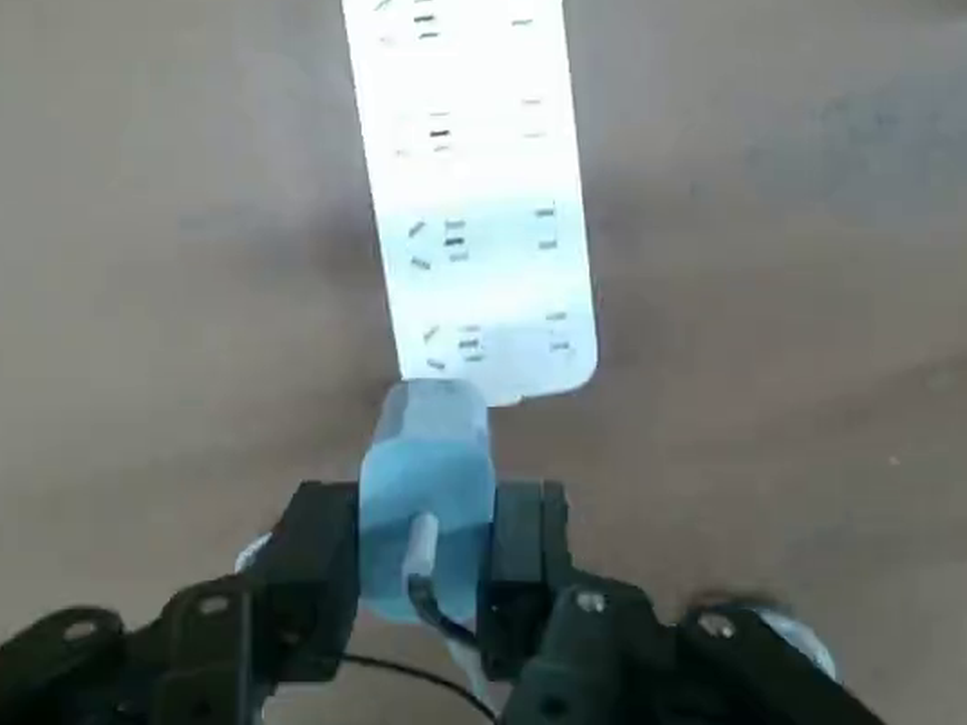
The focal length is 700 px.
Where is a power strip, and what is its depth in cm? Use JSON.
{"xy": [456, 131], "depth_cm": 26.4}
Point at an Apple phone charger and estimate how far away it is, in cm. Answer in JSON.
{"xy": [422, 494], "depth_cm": 13.2}
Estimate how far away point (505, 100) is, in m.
0.263
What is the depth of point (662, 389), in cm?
31.3
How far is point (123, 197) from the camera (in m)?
0.284
